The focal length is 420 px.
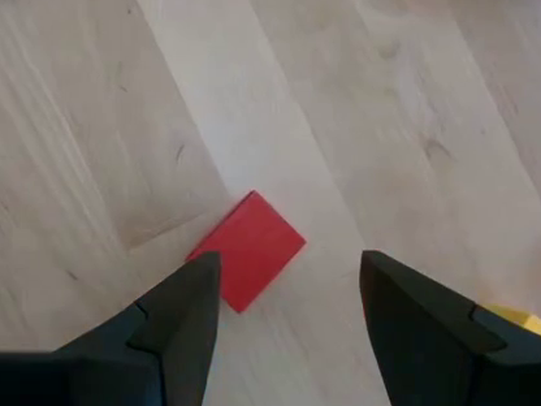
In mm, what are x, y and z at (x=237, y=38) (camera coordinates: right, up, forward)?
(-15, 74, 186)

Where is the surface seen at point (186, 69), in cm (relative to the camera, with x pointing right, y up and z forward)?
(-3.7, 5.8, 18.0)

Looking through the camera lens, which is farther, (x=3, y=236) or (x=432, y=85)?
(x=432, y=85)

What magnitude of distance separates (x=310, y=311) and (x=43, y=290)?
10.9 cm

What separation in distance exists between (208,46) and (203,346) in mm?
140

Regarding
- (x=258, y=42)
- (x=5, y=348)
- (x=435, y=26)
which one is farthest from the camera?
(x=435, y=26)

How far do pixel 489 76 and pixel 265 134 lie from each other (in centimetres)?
11.9

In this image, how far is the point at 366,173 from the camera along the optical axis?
0.195m

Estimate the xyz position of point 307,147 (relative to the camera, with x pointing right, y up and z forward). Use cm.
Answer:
(1.6, 2.5, 19.0)

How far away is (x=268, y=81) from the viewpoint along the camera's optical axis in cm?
18.8

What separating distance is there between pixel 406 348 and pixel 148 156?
0.129m

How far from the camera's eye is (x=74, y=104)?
169 millimetres

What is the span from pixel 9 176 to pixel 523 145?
236 millimetres

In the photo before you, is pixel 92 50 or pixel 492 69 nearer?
pixel 92 50

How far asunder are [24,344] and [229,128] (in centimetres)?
11.9

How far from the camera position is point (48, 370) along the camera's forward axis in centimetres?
3.5

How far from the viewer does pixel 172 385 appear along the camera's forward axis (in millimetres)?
64

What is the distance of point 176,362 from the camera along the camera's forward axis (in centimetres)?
6.5

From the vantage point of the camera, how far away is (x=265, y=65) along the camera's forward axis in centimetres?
18.8

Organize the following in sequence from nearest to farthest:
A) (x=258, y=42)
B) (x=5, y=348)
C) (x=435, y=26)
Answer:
(x=5, y=348), (x=258, y=42), (x=435, y=26)

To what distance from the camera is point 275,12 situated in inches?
7.52

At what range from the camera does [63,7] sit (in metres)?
0.171
